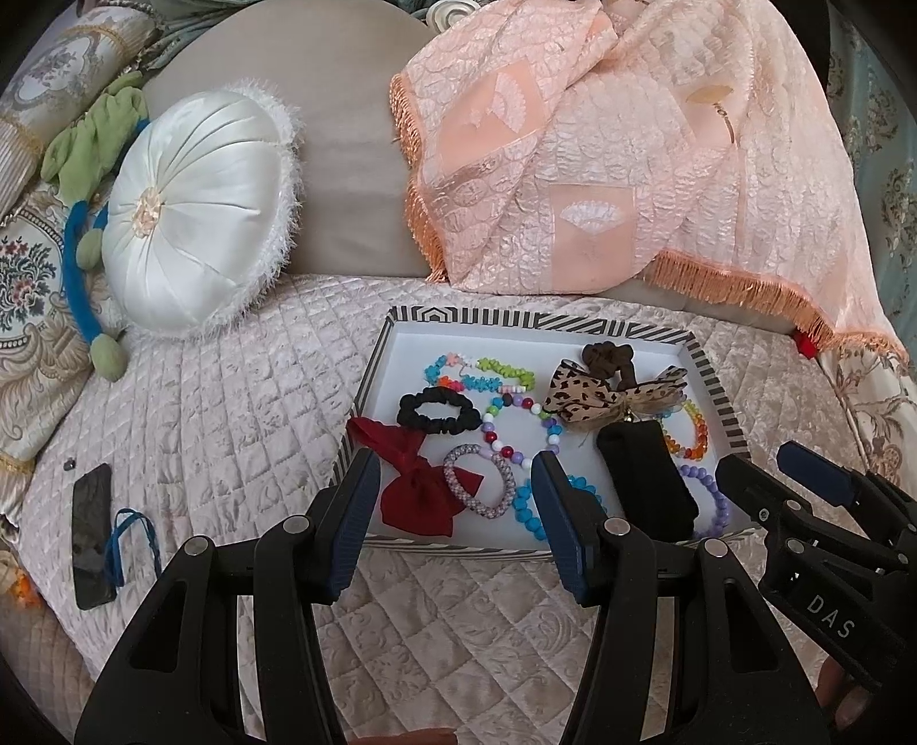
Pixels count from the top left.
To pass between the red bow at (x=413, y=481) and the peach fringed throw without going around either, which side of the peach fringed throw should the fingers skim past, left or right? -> Left.
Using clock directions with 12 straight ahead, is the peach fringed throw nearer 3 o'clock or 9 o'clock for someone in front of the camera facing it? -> 9 o'clock.
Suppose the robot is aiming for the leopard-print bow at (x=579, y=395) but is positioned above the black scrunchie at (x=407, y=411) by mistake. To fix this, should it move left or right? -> Right.
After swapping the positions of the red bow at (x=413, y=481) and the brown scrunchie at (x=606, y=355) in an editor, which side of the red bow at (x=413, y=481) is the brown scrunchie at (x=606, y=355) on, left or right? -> Left.
